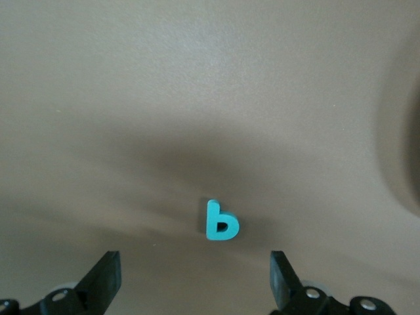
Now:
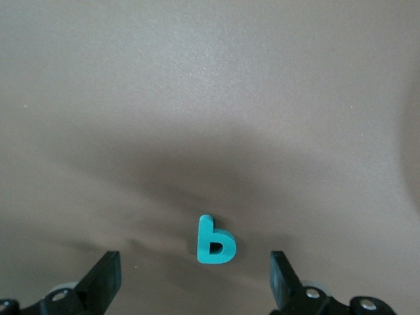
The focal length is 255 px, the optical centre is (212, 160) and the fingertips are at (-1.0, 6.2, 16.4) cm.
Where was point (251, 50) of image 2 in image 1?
[249, 60]
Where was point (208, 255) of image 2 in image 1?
[215, 233]
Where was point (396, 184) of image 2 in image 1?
[372, 169]
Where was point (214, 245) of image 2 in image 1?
[221, 224]
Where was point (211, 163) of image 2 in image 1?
[216, 154]
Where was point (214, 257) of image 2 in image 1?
[221, 234]
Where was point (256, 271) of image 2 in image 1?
[257, 246]
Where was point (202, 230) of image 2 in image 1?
[210, 212]
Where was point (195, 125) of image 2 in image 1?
[202, 124]
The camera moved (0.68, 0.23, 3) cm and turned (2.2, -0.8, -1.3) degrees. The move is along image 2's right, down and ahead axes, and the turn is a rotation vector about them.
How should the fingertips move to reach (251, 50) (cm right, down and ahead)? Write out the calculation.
Same point in image 1: (249, 60)
Lens distortion: small
Corrected for the turn = (249, 60) rotated by (-2.2, 0.8, 1.3) degrees = (254, 72)
Shift in y = 72 - 50 = 22 px
Pixels from centre = 72 - 160 = -88 px
Depth = (focal length * move down - pixels from centre * move ahead) / shift = (255 * 0.23 - (-88) * 3) / 22 = (58.65 - (-264)) / 22 = 322.65 / 22 = 14.7 cm
Right of the camera = (x - centre x) * depth / focal length = (251 - 212) * 14.7 / 255 = 2.2 cm
Down from the camera = (y - centre y) * depth / focal length = (50 - 160) * 14.7 / 255 = -6.3 cm
From the fingertips = (right, down, depth) - fingertips = (2.2, -6.3, 14.7) - (-1.0, 6.2, 16.4) = (3.2, -12.5, -1.7) cm
If I closed now, would that point be between the fingertips? no
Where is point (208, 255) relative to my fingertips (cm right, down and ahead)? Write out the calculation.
Same point in image 1: (215, 233)
Lens distortion: small
Corrected for the turn = (215, 233) rotated by (-2.2, 0.8, 1.3) degrees = (217, 244)
Shift in y = 244 - 255 = -11 px
Pixels from centre = 244 - 160 = 84 px
Depth = (focal length * move down - pixels from centre * move ahead) / shift = (255 * 0.23 - 84 * 3) / (-11) = (58.65 - 252) / (-11) = -193.35 / (-11) = 17.6 cm
Right of the camera = (x - centre x) * depth / focal length = (208 - 212) * 17.6 / 255 = -0.3 cm
Down from the camera = (y - centre y) * depth / focal length = (255 - 160) * 17.6 / 255 = 6.6 cm
From the fingertips = (right, down, depth) - fingertips = (-0.3, 6.6, 17.6) - (-1.0, 6.2, 16.4) = (0.7, 0.4, 1.2) cm
If I closed now, would that point be between the fingertips? maybe
